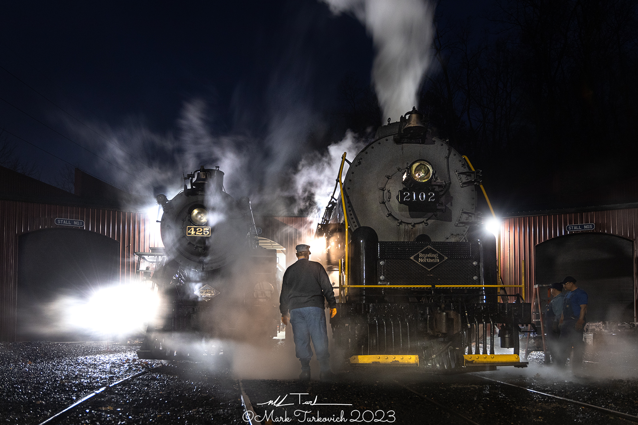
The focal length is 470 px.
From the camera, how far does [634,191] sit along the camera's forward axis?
1507 cm

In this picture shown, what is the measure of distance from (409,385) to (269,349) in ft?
13.2

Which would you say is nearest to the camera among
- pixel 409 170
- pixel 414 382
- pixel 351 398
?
pixel 351 398

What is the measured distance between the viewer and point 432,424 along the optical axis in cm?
374

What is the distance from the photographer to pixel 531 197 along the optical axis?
75.9ft

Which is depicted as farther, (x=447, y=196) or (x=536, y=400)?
(x=447, y=196)

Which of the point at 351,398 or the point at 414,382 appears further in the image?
the point at 414,382

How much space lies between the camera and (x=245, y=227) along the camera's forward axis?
924 cm

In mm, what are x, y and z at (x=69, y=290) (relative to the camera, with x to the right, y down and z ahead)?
(-7468, 2340, 14031)

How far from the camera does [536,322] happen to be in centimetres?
1098

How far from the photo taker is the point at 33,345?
11.2 m

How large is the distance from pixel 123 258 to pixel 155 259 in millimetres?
2704

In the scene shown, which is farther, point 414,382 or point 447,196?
point 447,196

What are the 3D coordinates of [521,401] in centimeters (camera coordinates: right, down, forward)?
(197, 184, 455)

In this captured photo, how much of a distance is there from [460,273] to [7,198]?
1248cm

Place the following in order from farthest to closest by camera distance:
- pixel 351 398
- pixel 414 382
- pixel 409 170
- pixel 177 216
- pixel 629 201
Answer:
pixel 629 201 → pixel 177 216 → pixel 409 170 → pixel 414 382 → pixel 351 398

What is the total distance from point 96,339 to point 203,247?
21.3 ft

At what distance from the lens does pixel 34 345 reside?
11391 millimetres

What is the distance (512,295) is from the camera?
5.71 m

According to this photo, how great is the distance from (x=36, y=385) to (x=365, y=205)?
459 centimetres

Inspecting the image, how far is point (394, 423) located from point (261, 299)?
16.7ft

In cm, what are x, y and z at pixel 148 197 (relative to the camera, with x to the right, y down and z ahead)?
(-932, -83, 2567)

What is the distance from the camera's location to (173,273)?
8602mm
